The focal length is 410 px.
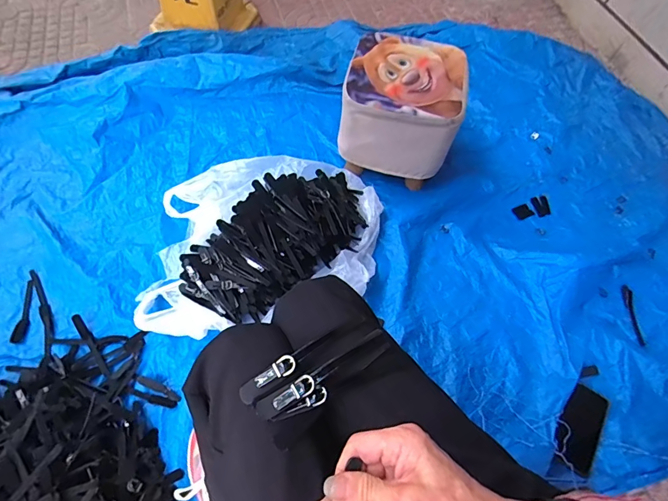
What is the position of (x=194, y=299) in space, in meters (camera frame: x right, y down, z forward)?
(-0.284, 0.100, 0.829)

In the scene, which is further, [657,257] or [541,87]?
[541,87]

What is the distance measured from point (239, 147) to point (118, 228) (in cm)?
36.8

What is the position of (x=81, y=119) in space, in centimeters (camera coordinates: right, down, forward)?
(-66.7, -34.7, 108.0)

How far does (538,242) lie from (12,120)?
1.38 meters

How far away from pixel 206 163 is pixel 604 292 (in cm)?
101.8

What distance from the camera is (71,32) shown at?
1.34 metres

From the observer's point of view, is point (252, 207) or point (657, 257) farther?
point (657, 257)

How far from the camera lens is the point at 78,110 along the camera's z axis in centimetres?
108.5

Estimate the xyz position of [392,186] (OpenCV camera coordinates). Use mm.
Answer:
(149, -161, 1030)

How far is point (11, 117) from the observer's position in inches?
42.17

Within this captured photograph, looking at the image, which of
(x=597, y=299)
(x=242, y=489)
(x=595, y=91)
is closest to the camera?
(x=242, y=489)

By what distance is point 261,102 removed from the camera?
3.964ft

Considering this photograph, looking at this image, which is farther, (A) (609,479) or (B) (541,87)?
(B) (541,87)

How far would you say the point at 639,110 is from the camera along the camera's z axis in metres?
1.21

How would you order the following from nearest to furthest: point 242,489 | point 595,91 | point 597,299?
point 242,489
point 597,299
point 595,91

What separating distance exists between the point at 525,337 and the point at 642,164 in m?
0.69

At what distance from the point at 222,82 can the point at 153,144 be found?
262 mm

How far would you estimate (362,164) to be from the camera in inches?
38.87

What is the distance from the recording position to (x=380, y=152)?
0.93 meters

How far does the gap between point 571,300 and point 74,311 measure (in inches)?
41.74

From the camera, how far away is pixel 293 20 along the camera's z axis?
4.754 feet

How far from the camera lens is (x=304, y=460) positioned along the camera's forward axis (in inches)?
14.55
